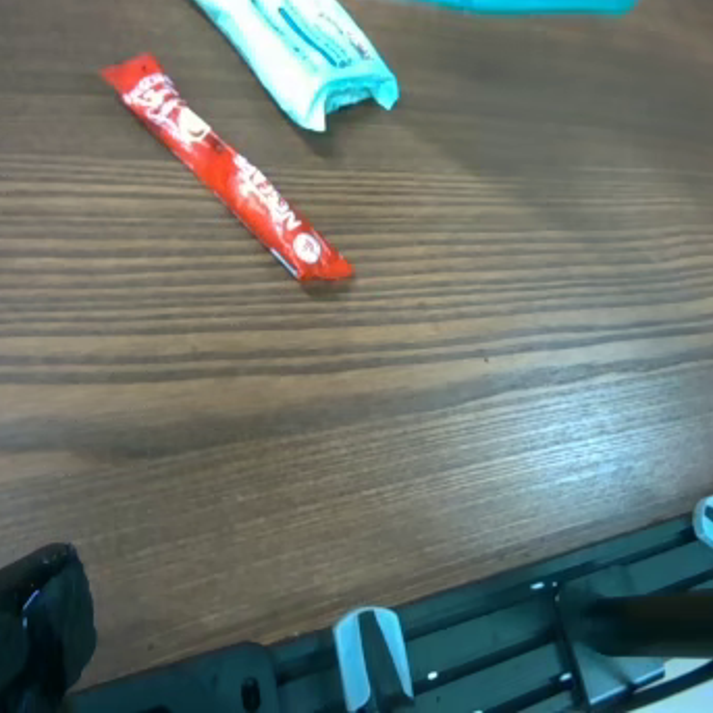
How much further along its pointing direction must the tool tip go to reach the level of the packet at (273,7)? ~0.340 m
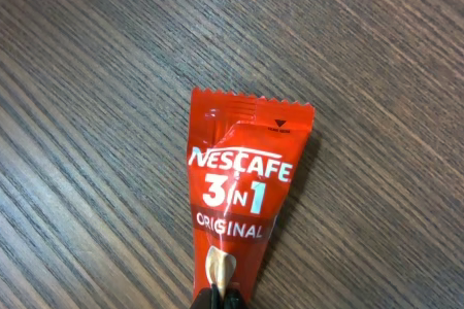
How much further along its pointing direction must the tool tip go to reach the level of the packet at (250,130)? ~0.023 m
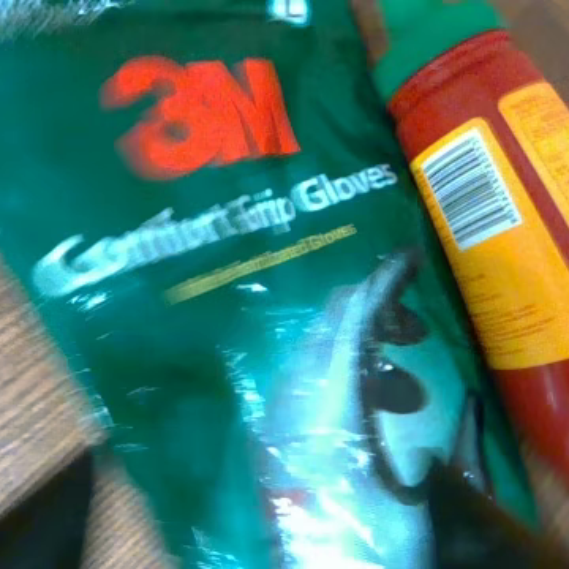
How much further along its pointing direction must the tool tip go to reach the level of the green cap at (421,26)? ~0.119 m
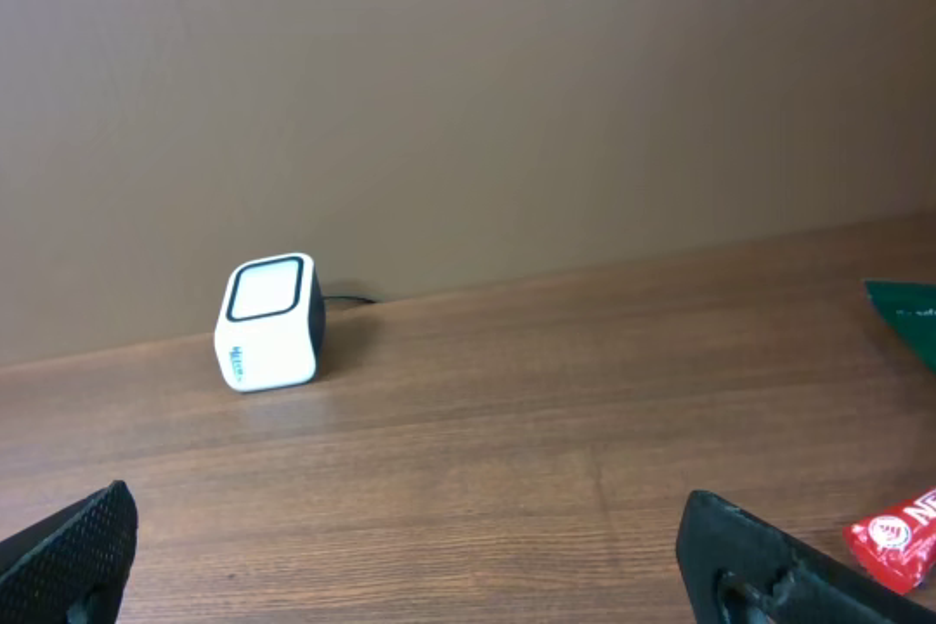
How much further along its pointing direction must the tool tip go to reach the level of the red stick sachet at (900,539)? ~0.120 m
